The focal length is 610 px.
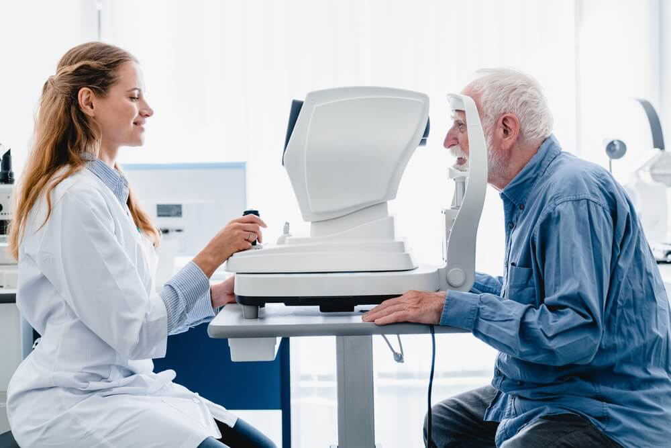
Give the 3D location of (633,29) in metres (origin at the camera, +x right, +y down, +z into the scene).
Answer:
(1.48, -0.97, 3.04)

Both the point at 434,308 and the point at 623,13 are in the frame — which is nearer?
the point at 434,308

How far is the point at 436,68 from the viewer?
3000mm

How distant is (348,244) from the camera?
3.77ft

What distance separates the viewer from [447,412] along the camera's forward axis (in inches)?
57.8

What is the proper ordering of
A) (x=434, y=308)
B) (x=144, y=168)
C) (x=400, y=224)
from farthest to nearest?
1. (x=400, y=224)
2. (x=144, y=168)
3. (x=434, y=308)

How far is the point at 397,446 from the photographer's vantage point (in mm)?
2818

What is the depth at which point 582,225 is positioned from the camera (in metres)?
1.08

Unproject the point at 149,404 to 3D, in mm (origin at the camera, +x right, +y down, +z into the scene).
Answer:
(-345, 335, 1135)

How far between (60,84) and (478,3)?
2277 mm

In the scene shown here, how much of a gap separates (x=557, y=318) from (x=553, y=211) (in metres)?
0.19

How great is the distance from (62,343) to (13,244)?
0.31 m

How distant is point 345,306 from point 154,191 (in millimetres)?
1461

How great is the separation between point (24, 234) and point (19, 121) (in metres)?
1.89

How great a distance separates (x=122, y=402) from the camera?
112cm

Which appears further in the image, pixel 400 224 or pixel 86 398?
pixel 400 224

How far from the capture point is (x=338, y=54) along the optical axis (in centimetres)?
300

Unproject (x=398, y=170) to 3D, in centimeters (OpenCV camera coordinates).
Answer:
(12, -10, 119)

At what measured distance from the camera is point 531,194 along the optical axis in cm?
125

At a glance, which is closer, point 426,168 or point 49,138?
point 49,138

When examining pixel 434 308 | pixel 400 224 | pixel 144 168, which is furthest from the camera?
pixel 400 224

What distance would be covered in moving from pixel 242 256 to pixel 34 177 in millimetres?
463

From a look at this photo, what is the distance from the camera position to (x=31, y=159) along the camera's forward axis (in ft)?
4.11
